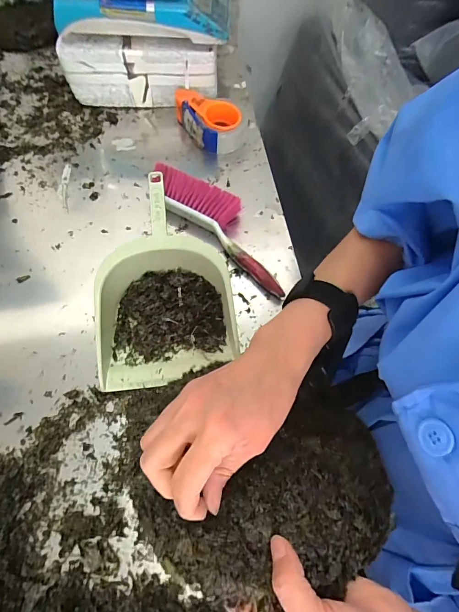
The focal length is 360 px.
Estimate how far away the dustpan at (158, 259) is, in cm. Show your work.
Opposite edges: (158, 171), (158, 386)
Real size across the view ≈ 36.1 cm
Apparent size = 386 - 171 = 215 px
Distance = focal length * real size / apparent size = 360 * 36.1 / 215 = 60.4 cm
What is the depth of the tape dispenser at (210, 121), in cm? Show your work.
Opposite edges: (178, 121), (244, 121)
Real size across the view ≈ 14.7 cm
Apparent size = 244 - 178 = 66 px
Distance = focal length * real size / apparent size = 360 * 14.7 / 66 = 80.2 cm
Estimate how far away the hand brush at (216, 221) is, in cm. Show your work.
Opposite edges: (164, 193), (285, 293)
Real size across the view ≈ 29.3 cm
Apparent size = sqrt((285 - 164)^2 + (293 - 193)^2) = 157 px
Distance = focal length * real size / apparent size = 360 * 29.3 / 157 = 67.2 cm
